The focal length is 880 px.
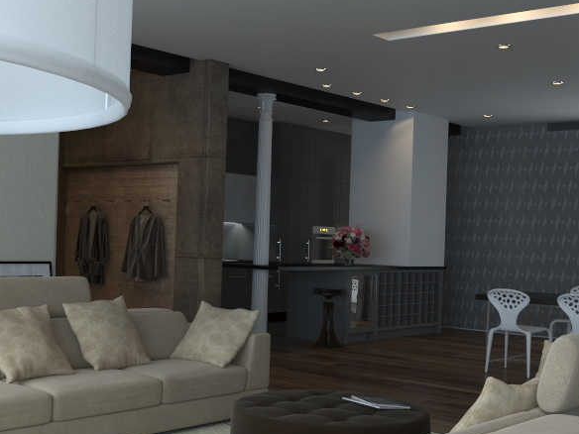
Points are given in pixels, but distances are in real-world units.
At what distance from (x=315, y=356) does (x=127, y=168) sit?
2.89 m

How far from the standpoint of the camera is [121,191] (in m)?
9.62

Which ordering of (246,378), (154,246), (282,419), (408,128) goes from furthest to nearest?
(408,128) > (154,246) > (246,378) > (282,419)

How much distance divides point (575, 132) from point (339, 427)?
909 cm

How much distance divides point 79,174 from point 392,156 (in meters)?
4.22

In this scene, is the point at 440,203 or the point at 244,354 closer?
the point at 244,354

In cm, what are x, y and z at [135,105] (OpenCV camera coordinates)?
(-166, -120, 938)

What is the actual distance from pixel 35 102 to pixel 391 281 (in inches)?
413

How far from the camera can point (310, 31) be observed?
7.44m

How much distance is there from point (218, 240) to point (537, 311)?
564 centimetres

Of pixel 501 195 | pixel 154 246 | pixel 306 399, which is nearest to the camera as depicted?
pixel 306 399

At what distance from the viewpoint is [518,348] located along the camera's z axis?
1090 centimetres

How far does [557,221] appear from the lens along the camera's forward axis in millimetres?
12315

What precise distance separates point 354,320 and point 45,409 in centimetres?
654

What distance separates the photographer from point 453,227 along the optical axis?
1331 centimetres

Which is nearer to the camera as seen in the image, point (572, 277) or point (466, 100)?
point (466, 100)

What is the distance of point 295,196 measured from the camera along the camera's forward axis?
1341cm

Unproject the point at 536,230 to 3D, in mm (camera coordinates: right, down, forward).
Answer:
(3466, 189, 12496)

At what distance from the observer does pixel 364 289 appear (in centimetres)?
1093

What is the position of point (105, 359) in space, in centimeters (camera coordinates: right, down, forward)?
(-114, 88, 538)

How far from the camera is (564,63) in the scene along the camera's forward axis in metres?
8.50

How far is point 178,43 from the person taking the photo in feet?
26.3

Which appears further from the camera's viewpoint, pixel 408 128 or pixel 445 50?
pixel 408 128
